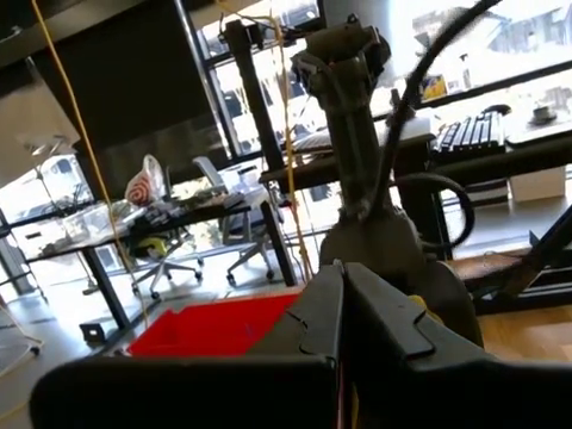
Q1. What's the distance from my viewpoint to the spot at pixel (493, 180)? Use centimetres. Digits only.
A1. 86.8

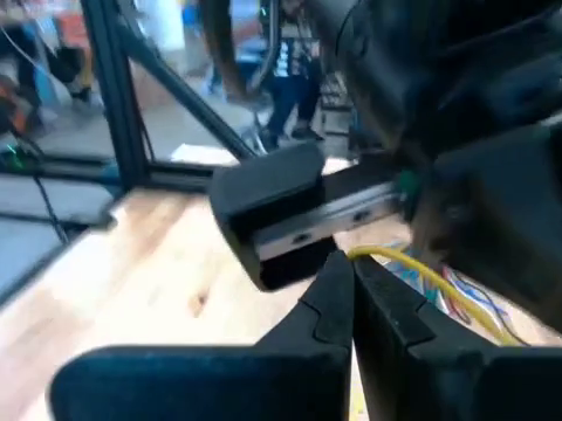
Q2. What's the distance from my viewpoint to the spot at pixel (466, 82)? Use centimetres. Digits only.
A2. 9.7

